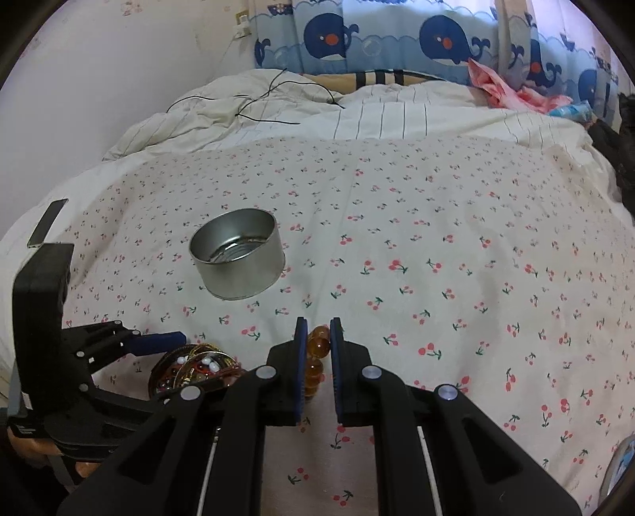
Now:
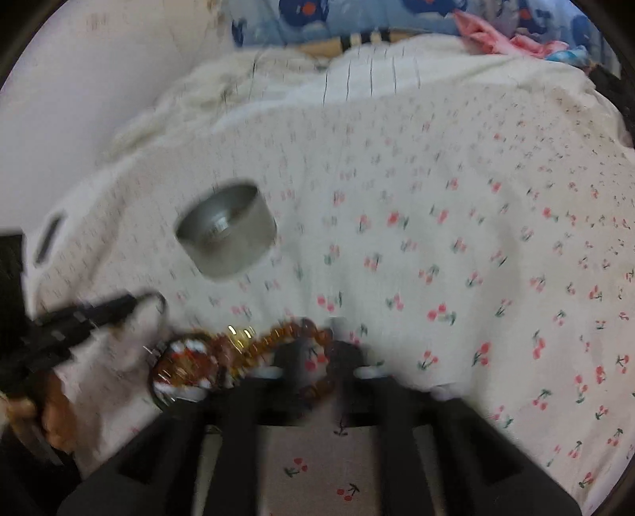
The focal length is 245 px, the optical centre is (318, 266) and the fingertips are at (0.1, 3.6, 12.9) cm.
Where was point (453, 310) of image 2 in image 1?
[440, 348]
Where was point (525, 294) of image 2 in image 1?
[502, 338]
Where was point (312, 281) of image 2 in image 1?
[318, 312]
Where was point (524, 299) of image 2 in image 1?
[500, 341]
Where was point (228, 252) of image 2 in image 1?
[238, 275]
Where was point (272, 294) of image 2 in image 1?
[280, 319]
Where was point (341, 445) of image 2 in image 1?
[338, 457]
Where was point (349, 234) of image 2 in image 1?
[354, 274]
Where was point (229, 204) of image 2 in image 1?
[241, 227]
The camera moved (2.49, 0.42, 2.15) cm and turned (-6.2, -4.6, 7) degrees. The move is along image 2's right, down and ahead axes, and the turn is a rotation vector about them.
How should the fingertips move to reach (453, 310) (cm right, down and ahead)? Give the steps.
In image 1: (440, 348)
Lens distortion: too large to triangulate
Estimated depth ≈ 13.8 cm
Right of the camera ≈ 8.7 cm
Down from the camera ≈ 2.8 cm
Offset = (right, down, depth) - fingertips = (8.7, 2.8, 13.8) - (0.1, 3.6, 12.9) = (8.6, -0.8, 0.9) cm
Between the fingers? no
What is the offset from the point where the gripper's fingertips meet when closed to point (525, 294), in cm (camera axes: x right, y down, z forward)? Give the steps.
In image 1: (502, 338)
Lens distortion: large, but it has little effect on this depth
With the camera's turn undone = (502, 338) rotated by (6.2, 4.6, -7) degrees = (537, 289)
Disparity in x = 537 - 525 = 12 px
Pixels from centre = 537 - 318 = 219 px
Depth = (focal length × move right - pixels from centre × move ahead) / disparity = (245 × 2.49 - 219 × 2.15) / 12 = (610.05 - 470.85) / 12 = 139.2 / 12 = 11.6 cm
Right of the camera ≈ 13.5 cm
Down from the camera ≈ 1.8 cm
Offset = (right, down, depth) - fingertips = (13.5, 1.8, 11.6) - (0.1, 3.6, 12.9) = (13.4, -1.8, -1.3) cm
Between the fingers? no
